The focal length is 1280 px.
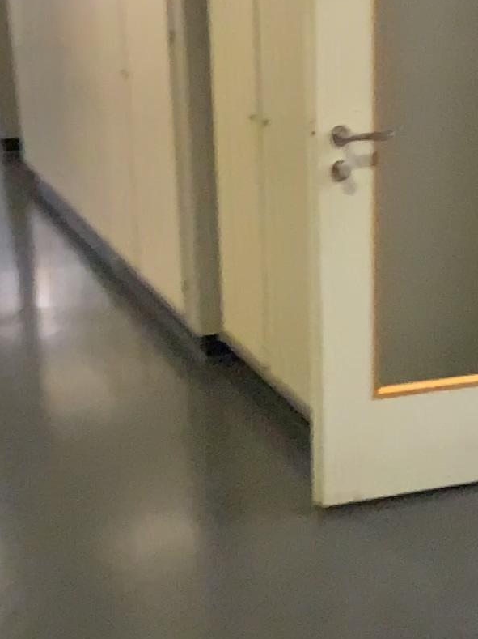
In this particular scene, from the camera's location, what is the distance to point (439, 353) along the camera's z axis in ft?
12.2

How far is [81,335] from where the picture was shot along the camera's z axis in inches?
197

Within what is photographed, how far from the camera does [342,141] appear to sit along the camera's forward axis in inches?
122

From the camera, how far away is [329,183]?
3122 millimetres

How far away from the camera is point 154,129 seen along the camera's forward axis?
4.63 meters

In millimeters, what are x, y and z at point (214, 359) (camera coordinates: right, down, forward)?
(-83, 142, 4489)

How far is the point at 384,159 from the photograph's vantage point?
139 inches

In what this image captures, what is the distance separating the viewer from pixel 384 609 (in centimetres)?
288

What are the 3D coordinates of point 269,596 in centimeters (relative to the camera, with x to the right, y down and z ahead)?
(7, 64, 296)

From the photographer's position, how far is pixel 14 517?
11.3 ft

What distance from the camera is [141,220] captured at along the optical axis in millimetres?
4929
